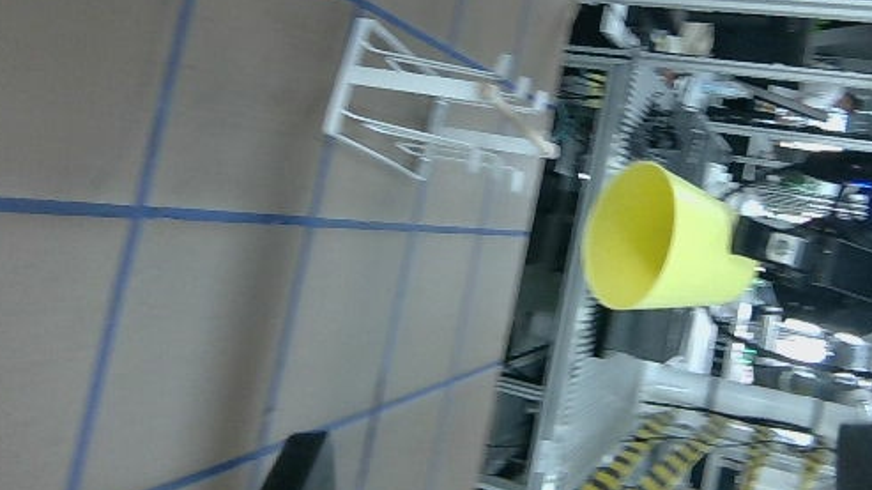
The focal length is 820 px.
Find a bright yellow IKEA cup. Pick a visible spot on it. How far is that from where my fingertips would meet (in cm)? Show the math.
Where the fingertips would meet: pixel (579, 443), depth ≈ 16.0 cm
Bright yellow IKEA cup: pixel (658, 234), depth ≈ 53.2 cm
Ahead = object depth − fingertip depth = 53.2 − 16.0 = 37.2 cm
Right of the fingertips ≈ 7.9 cm
Down from the fingertips ≈ -0.1 cm
Distance = √(ahead² + right² + down²) = √(37.2² + 7.9² + (-0.1)²) = 38.0 cm
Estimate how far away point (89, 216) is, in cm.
60.0
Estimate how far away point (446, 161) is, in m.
1.19
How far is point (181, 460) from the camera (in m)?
0.74
